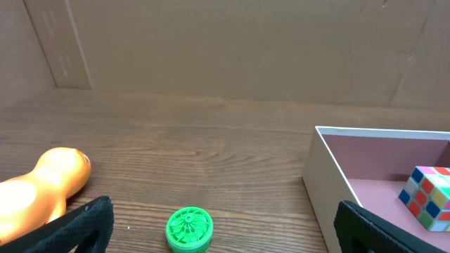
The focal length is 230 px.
<question>If a person looks straight into the lens, is the colour-tiled puzzle cube at 424,196 on their right side relative to the green disc?</question>
<answer>no</answer>
<question>Suppose the colour-tiled puzzle cube at 424,196 and the green disc swapped positions. From the camera's view, which side of the colour-tiled puzzle cube at 424,196 would the green disc sit on, right or left?</question>
<answer>right</answer>
